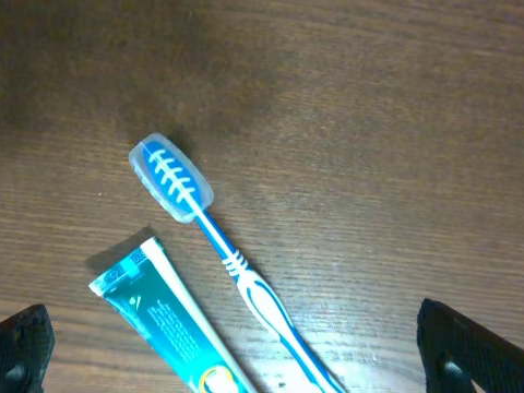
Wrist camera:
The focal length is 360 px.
Query: If I poke the blue-and-white toothbrush @ (x=173, y=179) on its left side, will it slide toward the centre of the photo?
Result: yes
Query: If y coordinates were measured upward from the bottom edge of the photo, which of the blue-and-white toothbrush @ (x=173, y=179) or the teal toothpaste tube @ (x=141, y=287) would have the smaller y?
Result: the teal toothpaste tube
Query: Were the photo printed and hung upside down on a wall, which of the blue-and-white toothbrush @ (x=173, y=179) or the teal toothpaste tube @ (x=141, y=287) would be seen nearer the ceiling?
Result: the teal toothpaste tube
